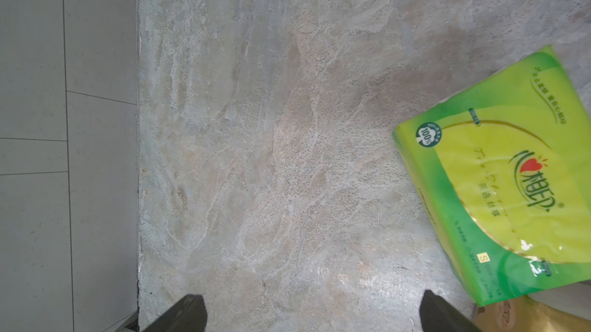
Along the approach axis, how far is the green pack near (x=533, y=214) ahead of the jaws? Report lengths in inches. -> Around 2.0 inches.
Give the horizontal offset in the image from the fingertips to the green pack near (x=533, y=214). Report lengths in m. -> Right by 0.131 metres.
